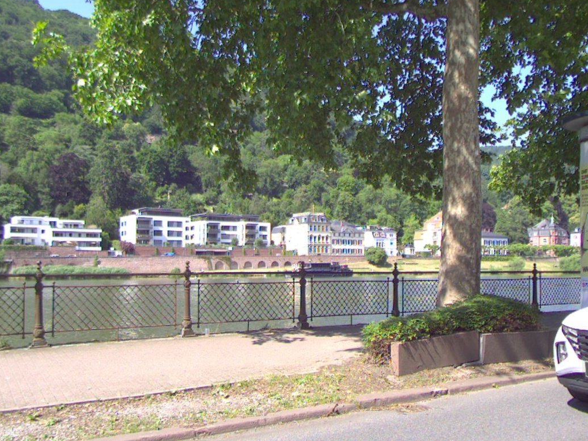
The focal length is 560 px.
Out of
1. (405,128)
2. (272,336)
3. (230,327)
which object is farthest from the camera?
(405,128)

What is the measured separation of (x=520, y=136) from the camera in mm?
22974

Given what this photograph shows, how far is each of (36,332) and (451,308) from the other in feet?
20.5

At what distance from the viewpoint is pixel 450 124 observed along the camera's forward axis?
909cm

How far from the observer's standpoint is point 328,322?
39.0 feet

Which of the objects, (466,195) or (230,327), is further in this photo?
(230,327)

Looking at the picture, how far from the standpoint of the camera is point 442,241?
30.0ft

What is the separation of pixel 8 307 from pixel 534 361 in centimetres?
788

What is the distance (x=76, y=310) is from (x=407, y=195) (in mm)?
11068

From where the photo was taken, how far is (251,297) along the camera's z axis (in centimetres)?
1068

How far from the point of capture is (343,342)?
884 cm

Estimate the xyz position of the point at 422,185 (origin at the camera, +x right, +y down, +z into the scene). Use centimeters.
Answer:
(363, -93, 1618)

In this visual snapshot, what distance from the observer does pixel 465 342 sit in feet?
25.6

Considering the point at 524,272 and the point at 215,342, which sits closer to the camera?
the point at 215,342

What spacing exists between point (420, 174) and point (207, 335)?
8.71 metres

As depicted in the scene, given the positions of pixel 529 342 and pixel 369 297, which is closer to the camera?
pixel 529 342

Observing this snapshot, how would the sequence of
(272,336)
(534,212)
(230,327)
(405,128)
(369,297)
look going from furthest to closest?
(534,212) → (405,128) → (369,297) → (230,327) → (272,336)

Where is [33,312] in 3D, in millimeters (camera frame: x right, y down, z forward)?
(-4082, 1387, 8542)

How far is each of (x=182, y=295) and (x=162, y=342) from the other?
130 centimetres

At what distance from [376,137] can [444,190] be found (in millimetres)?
8659

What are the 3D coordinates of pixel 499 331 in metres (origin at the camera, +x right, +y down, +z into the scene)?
(2.95, 1.53, 8.18)

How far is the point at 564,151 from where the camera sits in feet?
60.8

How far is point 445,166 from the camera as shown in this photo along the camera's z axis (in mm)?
9154
